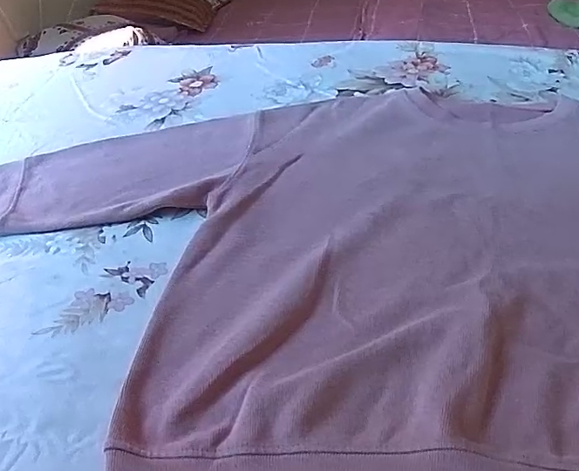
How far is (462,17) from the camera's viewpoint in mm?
1804

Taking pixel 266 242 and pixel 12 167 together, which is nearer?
pixel 266 242

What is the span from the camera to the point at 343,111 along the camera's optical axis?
0.737m

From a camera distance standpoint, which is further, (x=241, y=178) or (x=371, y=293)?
(x=241, y=178)

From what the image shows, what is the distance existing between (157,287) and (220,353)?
0.109 m

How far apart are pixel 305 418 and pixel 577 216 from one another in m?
0.315

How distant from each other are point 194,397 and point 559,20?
1744mm

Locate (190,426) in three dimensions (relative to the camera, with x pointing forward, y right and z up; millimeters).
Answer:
(397, -65, -119)

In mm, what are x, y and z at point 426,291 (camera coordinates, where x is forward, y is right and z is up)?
(475, 102, -41)

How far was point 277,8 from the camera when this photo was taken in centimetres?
220.0

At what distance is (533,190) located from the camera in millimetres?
573

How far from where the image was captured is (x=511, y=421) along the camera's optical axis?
367mm

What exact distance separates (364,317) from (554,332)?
0.449ft

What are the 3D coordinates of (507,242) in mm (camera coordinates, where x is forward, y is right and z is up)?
(516, 178, -3)

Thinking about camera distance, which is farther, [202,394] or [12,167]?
[12,167]

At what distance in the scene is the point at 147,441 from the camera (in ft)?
1.275

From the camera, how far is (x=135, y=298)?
1.691 feet

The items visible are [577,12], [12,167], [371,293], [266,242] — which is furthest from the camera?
[577,12]

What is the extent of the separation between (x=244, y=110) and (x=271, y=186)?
19.2 cm

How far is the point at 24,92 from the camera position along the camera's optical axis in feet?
2.971

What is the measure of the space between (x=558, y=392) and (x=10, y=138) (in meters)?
0.718

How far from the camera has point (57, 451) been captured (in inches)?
15.57

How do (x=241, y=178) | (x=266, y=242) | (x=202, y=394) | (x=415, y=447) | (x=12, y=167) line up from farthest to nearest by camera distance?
(x=12, y=167) > (x=241, y=178) > (x=266, y=242) > (x=202, y=394) > (x=415, y=447)
